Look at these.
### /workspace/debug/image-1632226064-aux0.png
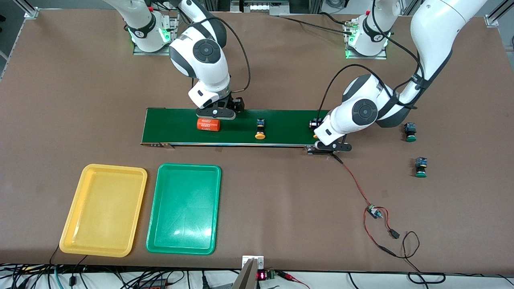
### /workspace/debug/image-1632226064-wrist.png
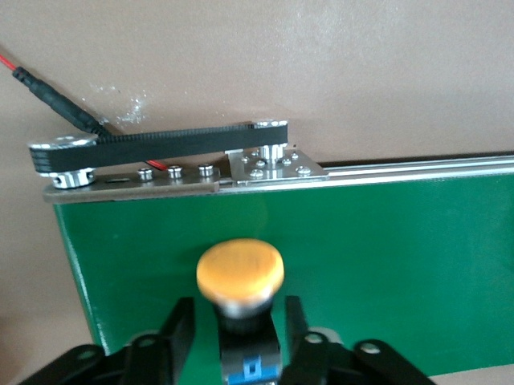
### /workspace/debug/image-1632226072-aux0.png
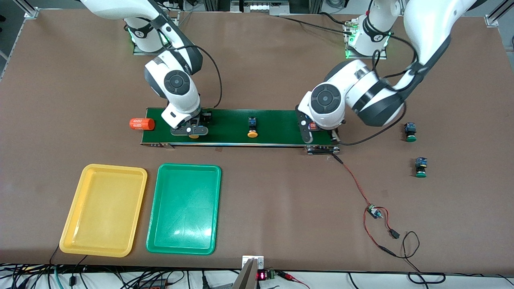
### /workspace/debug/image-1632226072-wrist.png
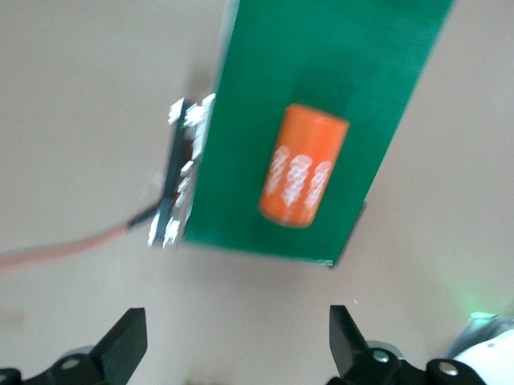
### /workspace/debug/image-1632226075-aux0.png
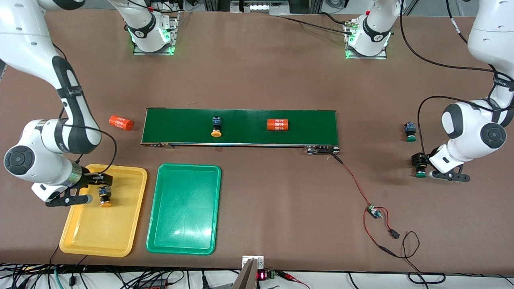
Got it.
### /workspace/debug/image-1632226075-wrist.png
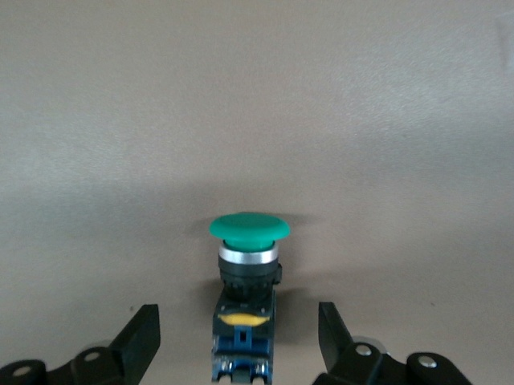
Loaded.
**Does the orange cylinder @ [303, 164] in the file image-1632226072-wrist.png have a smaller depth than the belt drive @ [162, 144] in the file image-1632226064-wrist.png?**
no

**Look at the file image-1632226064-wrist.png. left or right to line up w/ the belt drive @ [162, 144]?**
left

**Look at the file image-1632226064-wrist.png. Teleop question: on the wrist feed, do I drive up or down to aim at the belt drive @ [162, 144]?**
up

